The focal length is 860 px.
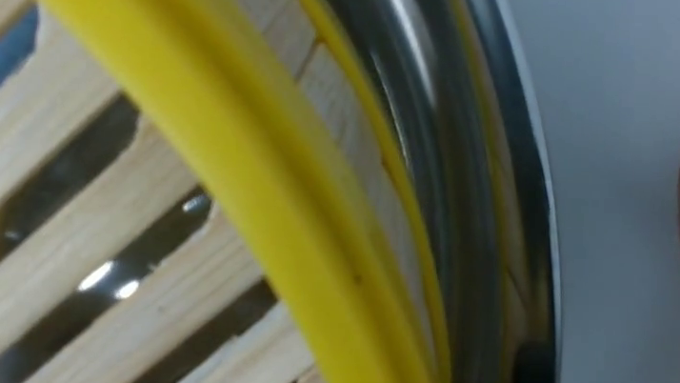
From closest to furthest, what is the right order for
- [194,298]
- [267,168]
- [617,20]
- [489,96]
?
[267,168], [194,298], [489,96], [617,20]

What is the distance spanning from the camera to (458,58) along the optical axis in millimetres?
133

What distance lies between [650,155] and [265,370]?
114mm

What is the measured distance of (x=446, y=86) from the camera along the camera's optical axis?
13.6 cm

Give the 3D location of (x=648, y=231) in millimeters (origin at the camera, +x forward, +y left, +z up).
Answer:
(192, -70, -9)

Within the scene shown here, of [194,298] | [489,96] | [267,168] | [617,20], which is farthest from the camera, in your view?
[617,20]

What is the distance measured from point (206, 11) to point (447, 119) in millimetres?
74

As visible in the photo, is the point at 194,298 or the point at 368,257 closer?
the point at 368,257

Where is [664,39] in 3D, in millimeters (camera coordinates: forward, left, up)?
(190, -72, 34)

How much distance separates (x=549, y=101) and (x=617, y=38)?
0.020 m

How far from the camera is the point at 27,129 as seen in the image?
0.105 m

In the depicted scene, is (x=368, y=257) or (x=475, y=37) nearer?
(x=368, y=257)

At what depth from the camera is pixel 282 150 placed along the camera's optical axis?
0.232 feet

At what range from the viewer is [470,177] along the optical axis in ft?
0.456

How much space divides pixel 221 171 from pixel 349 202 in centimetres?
1.2

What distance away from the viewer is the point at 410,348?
0.078 meters

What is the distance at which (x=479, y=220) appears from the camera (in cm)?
14.1

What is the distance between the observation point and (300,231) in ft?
0.234

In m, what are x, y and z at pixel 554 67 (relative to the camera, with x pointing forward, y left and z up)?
(0.197, -0.049, 0.028)

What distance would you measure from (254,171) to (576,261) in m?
0.143

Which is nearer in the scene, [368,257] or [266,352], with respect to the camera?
[368,257]

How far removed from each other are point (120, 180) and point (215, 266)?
1.6 centimetres

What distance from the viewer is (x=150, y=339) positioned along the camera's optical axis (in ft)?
0.380
